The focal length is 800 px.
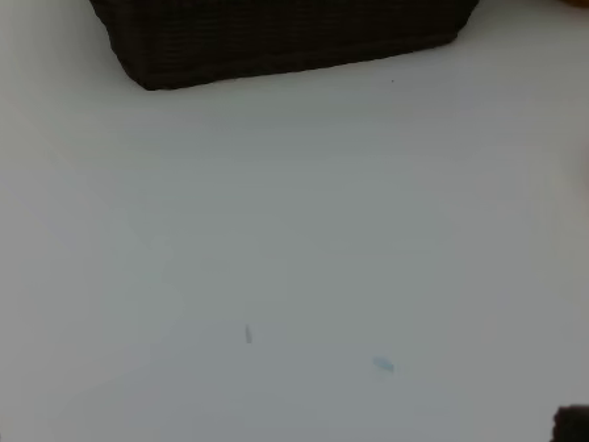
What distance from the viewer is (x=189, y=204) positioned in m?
0.476

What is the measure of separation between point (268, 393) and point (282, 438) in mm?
24

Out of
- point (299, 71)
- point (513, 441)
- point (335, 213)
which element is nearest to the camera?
point (513, 441)

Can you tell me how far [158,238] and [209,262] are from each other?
0.034 metres

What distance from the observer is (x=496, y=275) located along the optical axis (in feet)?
1.515

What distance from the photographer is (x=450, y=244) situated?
473 millimetres

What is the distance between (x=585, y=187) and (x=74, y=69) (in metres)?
0.339

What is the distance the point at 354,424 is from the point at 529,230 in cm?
16.5

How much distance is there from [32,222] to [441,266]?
23.8cm

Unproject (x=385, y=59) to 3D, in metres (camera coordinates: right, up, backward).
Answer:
(0.063, 0.111, -0.562)

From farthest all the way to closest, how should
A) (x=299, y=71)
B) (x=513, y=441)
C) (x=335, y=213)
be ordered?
(x=299, y=71)
(x=335, y=213)
(x=513, y=441)

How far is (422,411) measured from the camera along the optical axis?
0.409 m

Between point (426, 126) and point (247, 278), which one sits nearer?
point (247, 278)

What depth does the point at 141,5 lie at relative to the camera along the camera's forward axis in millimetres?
462

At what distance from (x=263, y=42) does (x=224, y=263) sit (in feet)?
0.506

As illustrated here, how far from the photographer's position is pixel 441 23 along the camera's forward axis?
1.813 feet

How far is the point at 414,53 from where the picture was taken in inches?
22.34

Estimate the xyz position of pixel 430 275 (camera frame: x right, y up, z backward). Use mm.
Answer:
(77, -31, -459)

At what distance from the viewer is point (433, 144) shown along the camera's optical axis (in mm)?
519

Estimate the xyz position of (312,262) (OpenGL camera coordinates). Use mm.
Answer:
(10, -24, -458)

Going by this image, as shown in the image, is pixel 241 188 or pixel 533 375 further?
pixel 241 188

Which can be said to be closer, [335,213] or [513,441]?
[513,441]

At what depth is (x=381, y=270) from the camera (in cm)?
45.8
